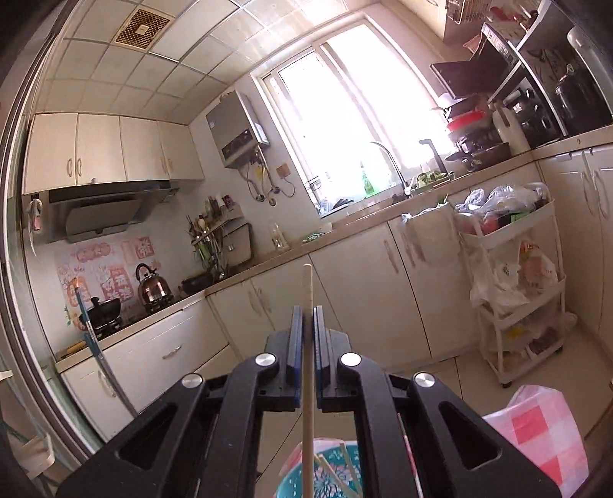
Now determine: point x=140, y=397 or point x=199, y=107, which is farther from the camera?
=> point x=199, y=107
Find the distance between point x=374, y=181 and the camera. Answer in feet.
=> 4.6
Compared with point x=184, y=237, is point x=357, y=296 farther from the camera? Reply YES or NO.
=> NO.
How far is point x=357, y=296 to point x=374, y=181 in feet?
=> 2.6
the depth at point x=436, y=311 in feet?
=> 2.9
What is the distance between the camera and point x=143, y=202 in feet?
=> 4.3
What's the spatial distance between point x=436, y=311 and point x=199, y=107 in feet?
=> 7.7
